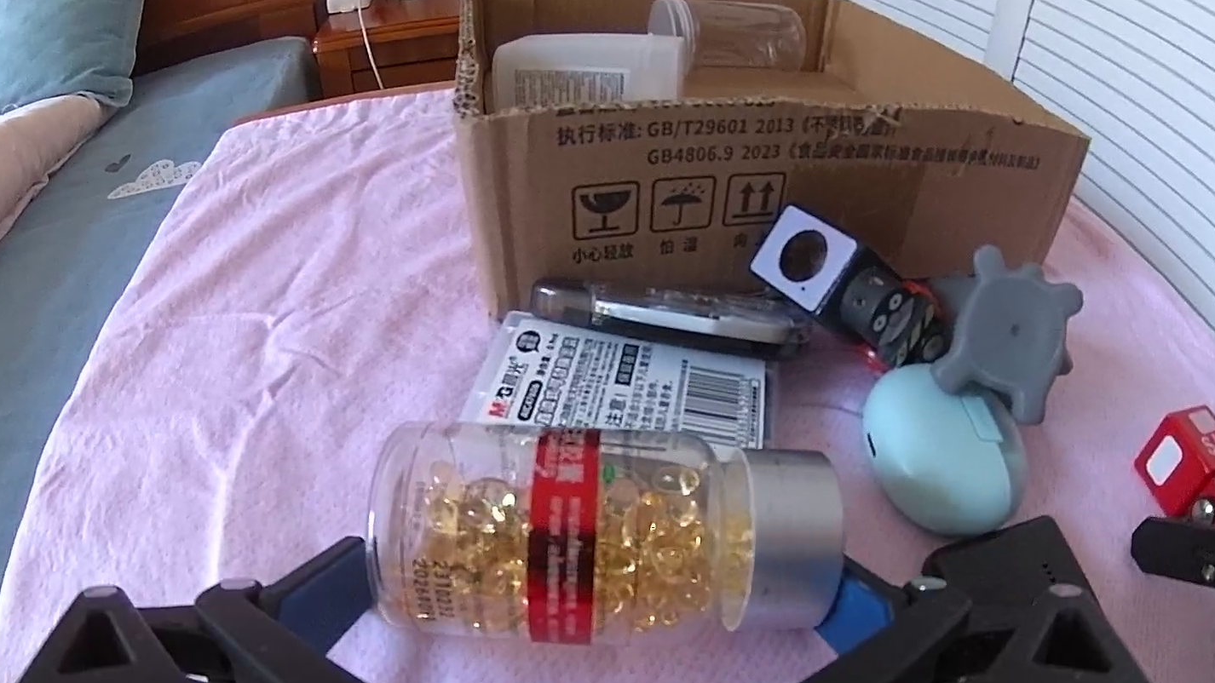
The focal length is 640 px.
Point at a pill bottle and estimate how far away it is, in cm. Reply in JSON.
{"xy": [498, 530], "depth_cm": 11.3}
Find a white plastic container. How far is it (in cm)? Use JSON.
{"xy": [541, 70], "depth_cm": 25.3}
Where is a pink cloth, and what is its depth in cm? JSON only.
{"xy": [300, 308], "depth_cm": 21.9}
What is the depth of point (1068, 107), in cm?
45.1
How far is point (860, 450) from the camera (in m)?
0.18
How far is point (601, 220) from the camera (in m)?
0.19
